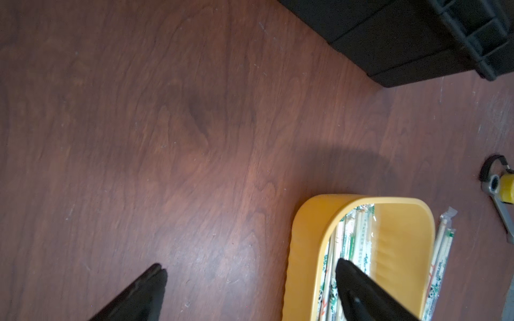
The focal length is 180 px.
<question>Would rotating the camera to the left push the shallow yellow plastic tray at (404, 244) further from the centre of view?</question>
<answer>Yes.</answer>
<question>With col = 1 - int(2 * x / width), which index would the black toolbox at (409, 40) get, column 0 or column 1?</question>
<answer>Column 0.</answer>
